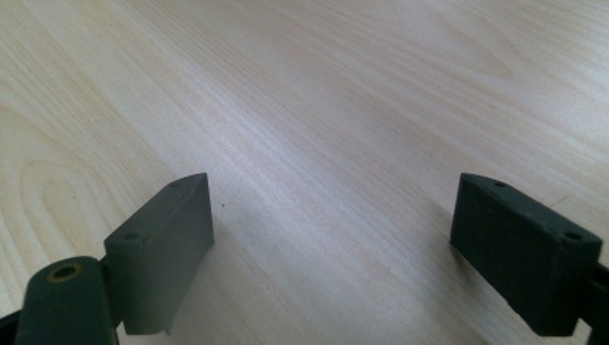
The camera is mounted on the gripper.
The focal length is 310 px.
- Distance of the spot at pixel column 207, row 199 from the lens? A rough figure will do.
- Approximately 88 millimetres.
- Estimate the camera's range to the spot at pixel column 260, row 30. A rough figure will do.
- Approximately 153 millimetres.
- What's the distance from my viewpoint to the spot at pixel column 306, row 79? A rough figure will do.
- Approximately 137 millimetres.
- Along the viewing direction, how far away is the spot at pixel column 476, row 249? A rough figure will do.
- Approximately 79 millimetres.
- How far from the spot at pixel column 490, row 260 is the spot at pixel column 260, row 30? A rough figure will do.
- Approximately 137 millimetres.
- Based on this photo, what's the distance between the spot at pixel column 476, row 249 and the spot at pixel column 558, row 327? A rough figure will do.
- Approximately 22 millimetres.
